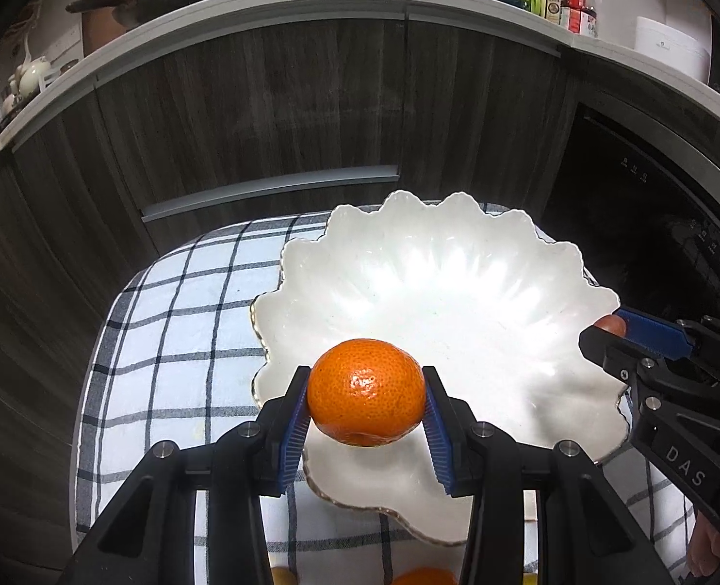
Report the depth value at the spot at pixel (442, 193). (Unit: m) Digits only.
0.642
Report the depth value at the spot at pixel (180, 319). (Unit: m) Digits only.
0.260
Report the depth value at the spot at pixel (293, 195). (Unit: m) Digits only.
0.583
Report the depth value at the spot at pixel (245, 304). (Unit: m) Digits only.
0.273
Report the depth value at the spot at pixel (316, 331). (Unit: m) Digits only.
0.230
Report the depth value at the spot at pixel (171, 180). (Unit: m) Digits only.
0.499
